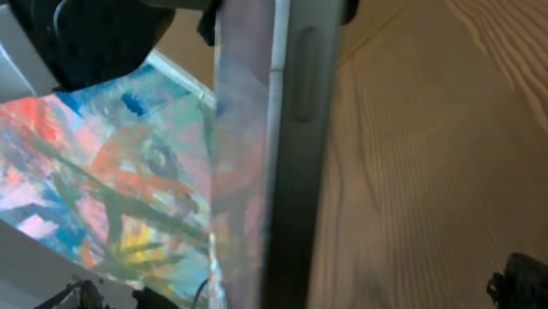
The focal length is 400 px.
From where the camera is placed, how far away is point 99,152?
103.9cm

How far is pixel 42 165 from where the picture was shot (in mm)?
1100

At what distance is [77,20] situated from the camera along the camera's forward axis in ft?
0.63

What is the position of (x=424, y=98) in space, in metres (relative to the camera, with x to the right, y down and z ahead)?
(0.192, -0.072, 0.499)

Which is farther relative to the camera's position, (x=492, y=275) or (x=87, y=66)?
(x=492, y=275)

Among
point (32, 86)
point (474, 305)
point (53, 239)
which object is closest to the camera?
point (32, 86)

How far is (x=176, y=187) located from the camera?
3.548 feet

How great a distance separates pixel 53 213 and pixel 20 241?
3.281ft

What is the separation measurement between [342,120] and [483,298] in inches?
15.57

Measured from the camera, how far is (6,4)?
7.70 inches

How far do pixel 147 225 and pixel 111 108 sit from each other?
412mm

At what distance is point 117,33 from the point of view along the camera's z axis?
0.20 metres

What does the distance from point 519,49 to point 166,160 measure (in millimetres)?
824

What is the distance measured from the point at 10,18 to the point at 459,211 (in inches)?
14.05

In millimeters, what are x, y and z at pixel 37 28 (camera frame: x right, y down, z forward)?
(-118, -63, 200)

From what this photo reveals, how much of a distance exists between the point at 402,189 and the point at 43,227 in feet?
4.11

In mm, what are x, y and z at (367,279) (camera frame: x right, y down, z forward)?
(95, 126, 397)

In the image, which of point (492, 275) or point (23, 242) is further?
point (23, 242)

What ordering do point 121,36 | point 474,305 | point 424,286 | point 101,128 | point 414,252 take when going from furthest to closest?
point 101,128 → point 414,252 → point 424,286 → point 474,305 → point 121,36

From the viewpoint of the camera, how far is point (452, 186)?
378 mm

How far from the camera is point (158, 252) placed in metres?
1.28

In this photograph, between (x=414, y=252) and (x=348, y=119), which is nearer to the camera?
(x=414, y=252)

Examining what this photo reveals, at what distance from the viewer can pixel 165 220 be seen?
117.3 centimetres
